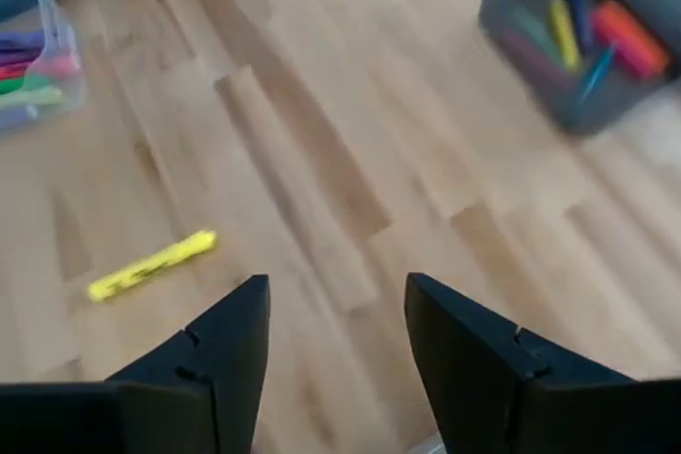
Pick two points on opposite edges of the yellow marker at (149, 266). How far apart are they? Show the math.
Real size: about 12.7 cm
Endpoints: (88, 296), (216, 234)
Size in pixels = sqrt((216 - 88)^2 + (296 - 234)^2) = 142 px
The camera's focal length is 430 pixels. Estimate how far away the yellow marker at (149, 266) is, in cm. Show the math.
Depth = focal length * real size / size in pixels = 430 * 12.7 / 142 = 38.5 cm
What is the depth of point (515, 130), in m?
0.408
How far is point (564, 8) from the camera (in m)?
0.437
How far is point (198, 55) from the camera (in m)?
0.474
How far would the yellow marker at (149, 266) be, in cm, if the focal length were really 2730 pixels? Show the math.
Depth = focal length * real size / size in pixels = 2730 * 12.7 / 142 = 244.2 cm
